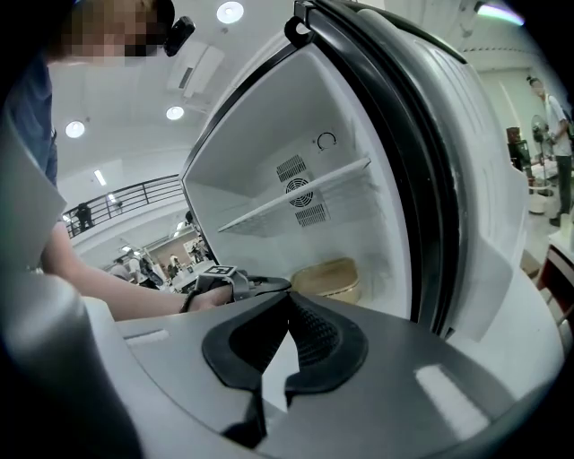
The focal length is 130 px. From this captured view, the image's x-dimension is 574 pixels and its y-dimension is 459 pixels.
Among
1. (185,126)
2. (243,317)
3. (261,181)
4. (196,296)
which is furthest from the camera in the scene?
(185,126)

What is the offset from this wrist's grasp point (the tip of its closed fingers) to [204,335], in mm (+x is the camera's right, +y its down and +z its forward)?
(-33, -2, -59)

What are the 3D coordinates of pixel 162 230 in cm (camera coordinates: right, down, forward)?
(-466.8, 9.7, 392.4)

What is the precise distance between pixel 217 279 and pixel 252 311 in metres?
0.196

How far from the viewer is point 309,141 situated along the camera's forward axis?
0.308m

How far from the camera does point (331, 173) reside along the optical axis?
6.65 inches

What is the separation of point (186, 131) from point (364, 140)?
6.133 m

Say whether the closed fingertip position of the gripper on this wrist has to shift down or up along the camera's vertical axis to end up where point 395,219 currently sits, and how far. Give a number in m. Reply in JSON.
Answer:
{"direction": "up", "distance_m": 0.062}

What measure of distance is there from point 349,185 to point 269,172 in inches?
9.18

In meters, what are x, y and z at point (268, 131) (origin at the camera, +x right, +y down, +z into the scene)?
(-0.043, -0.199, 0.243)

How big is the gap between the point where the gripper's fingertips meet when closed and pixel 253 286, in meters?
0.168

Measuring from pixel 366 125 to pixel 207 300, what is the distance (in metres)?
0.314

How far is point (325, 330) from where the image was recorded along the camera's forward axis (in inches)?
2.56

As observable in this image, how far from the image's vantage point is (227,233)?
35.2cm

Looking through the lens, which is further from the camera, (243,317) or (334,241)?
(334,241)

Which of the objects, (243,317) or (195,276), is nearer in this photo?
(243,317)

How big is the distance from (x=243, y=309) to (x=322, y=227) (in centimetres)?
33.2

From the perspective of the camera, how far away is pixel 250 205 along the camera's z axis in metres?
0.444

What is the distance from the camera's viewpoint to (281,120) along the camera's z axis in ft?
0.722

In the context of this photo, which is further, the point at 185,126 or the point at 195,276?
the point at 185,126

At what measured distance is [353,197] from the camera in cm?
31.1

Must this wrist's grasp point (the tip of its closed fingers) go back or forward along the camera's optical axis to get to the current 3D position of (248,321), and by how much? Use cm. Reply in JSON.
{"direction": "back", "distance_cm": 4.3}

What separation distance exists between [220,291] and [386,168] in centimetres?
28.7

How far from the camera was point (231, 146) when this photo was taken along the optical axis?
24.2 centimetres

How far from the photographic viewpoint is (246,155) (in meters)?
0.304

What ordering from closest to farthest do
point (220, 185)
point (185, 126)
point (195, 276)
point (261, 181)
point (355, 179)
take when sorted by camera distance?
point (355, 179), point (220, 185), point (261, 181), point (195, 276), point (185, 126)

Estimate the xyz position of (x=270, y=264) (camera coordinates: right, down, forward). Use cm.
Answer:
(-6.5, 12.5, 45.1)
